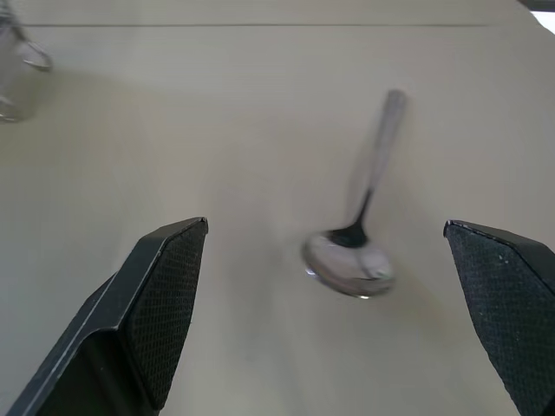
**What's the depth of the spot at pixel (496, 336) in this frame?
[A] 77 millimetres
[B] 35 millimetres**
A

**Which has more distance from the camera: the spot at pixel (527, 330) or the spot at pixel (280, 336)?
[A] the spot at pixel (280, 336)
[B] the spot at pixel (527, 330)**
A

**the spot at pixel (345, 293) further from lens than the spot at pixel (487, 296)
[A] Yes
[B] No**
A

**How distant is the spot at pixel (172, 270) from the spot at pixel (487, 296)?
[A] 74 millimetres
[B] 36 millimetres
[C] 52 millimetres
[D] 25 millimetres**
A

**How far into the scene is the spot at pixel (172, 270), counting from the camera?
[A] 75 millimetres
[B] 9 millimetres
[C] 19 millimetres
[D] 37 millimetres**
A

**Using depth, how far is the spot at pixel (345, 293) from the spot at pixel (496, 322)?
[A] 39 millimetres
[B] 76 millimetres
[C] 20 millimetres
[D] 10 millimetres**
B

